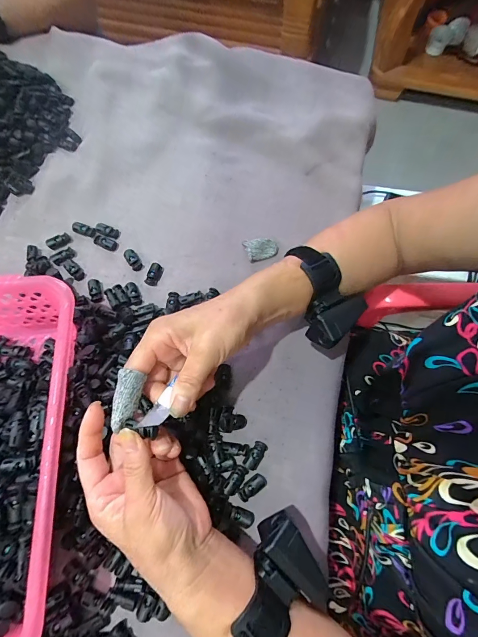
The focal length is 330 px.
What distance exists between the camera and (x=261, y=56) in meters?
0.520

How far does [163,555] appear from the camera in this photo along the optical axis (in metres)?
0.233

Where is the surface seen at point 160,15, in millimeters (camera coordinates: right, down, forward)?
(-282, -1091, 1189)

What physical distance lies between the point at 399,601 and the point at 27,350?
49.5cm

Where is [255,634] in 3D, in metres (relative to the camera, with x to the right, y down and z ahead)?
(0.011, 0.219, 0.233)

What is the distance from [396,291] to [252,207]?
0.725 feet

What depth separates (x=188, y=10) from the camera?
1123mm

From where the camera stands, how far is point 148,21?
122.8 cm

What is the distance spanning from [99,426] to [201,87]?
508 millimetres

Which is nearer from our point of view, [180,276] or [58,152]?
[180,276]

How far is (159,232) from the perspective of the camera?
1.440 feet

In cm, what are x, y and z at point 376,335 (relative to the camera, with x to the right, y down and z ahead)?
(21.0, 2.5, 50.4)

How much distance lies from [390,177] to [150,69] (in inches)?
49.12

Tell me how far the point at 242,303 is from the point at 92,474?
18.4 cm

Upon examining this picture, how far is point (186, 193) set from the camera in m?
0.461

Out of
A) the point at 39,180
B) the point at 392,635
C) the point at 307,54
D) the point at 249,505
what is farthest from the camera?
the point at 307,54

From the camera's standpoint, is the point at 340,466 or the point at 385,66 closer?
the point at 340,466

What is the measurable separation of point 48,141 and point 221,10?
39.96 inches

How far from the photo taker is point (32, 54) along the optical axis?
544 millimetres

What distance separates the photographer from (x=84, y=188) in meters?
0.448

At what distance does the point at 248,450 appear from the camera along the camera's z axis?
335mm

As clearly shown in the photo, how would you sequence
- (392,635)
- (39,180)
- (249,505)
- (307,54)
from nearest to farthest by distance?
(249,505) < (392,635) < (39,180) < (307,54)
